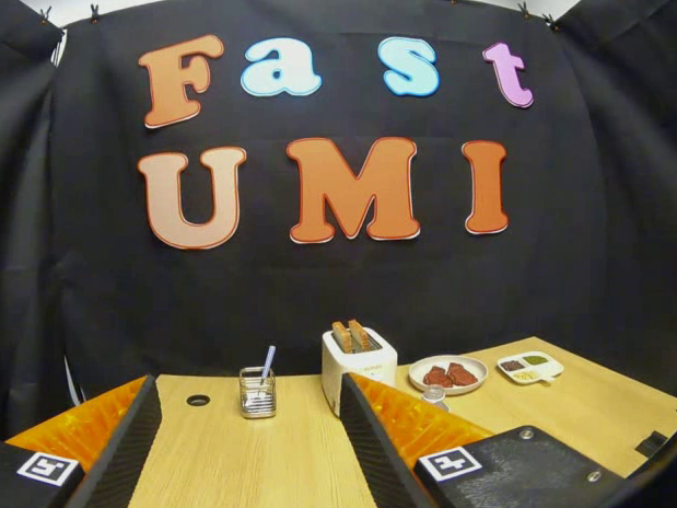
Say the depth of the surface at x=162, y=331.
33.9 inches
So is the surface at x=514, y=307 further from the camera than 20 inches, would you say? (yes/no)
yes
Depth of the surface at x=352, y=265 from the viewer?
36.2 inches
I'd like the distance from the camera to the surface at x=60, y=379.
28.6 inches
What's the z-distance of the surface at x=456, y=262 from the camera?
38.3 inches
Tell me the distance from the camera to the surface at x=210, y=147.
33.6 inches
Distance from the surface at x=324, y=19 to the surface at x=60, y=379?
58.3 inches
